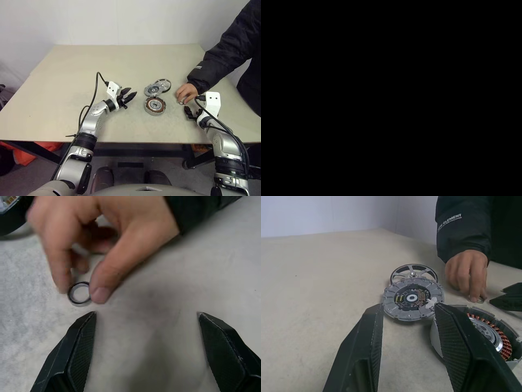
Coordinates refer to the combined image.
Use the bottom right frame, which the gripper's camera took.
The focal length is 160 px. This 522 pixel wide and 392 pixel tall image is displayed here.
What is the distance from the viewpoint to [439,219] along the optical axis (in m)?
0.415

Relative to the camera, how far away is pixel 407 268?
30.8 centimetres

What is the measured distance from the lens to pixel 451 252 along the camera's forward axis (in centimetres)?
34.2

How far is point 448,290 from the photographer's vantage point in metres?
0.308

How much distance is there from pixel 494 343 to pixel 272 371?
21.7cm

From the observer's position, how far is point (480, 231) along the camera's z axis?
0.320 meters

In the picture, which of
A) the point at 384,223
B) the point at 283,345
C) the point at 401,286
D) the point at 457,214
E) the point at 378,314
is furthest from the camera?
the point at 384,223

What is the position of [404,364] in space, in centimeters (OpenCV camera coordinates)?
(1.2, 7.2, 16.2)

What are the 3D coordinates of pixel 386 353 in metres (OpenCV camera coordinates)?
(-0.006, 0.064, 0.170)

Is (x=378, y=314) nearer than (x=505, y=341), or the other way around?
(x=378, y=314)

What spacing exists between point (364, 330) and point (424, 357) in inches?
4.80

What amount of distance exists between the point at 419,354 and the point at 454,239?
0.863 feet

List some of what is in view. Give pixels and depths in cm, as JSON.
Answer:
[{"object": "lid", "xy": [413, 298], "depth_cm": 23.7}]

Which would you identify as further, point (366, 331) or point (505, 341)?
point (505, 341)

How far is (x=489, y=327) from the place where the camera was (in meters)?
0.192

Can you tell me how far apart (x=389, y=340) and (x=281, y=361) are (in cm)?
10.8

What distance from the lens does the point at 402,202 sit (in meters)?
0.861

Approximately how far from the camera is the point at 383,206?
33.61 inches
